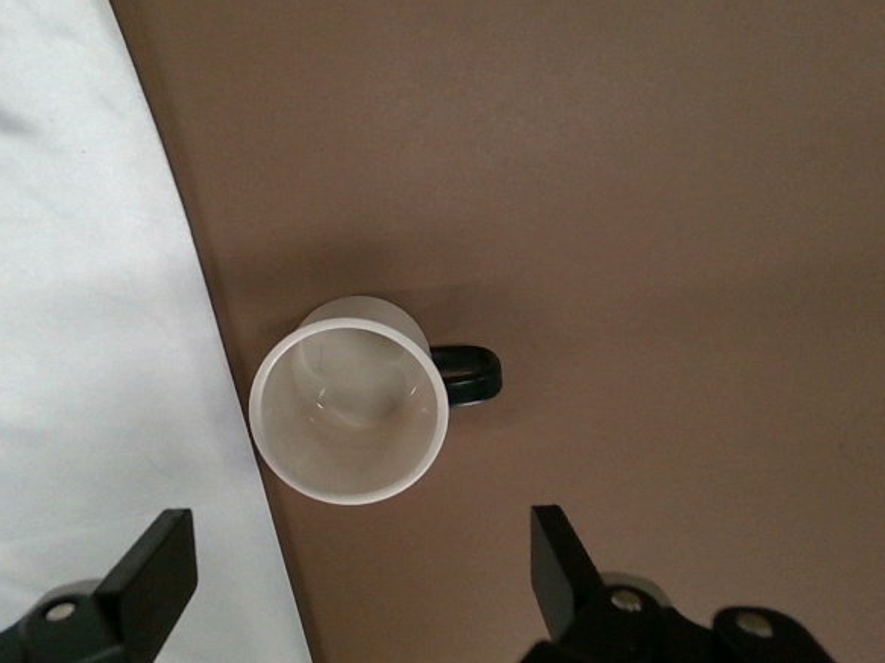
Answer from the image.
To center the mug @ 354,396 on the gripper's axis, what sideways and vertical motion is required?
1.8 centimetres left; 2.5 centimetres down

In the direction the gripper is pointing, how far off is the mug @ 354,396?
~20.7 centimetres

